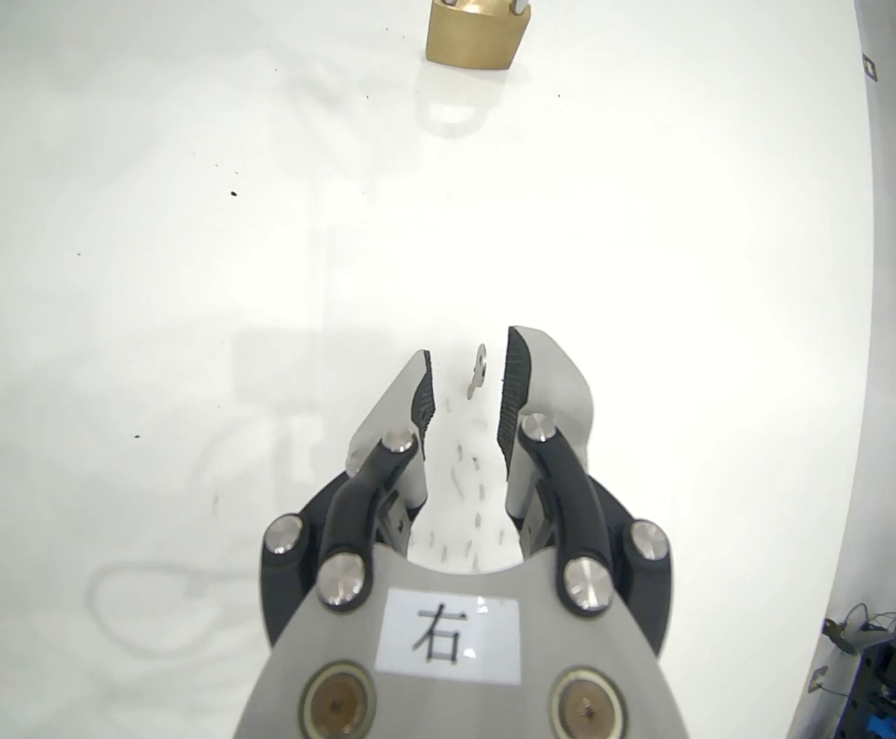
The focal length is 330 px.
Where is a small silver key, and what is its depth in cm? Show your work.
Pixel: (479, 371)
Edges: (473, 393), (485, 346)
Size in pixels = sqrt((485 - 473)**2 + (393 - 346)**2) = 49 px
Physical size ~ 2.4 cm
Depth = focal length * physical size / size in pixels = 330 * 2.4 / 49 = 16.2 cm
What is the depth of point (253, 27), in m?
0.15
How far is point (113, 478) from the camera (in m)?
0.14
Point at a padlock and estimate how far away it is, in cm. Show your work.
Pixel: (478, 31)
Edges: (427, 35), (523, 35)
Size in pixels = 523 - 427 = 96 px
Physical size ~ 4.6 cm
Depth = focal length * physical size / size in pixels = 330 * 4.6 / 96 = 15.8 cm
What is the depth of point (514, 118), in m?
0.17
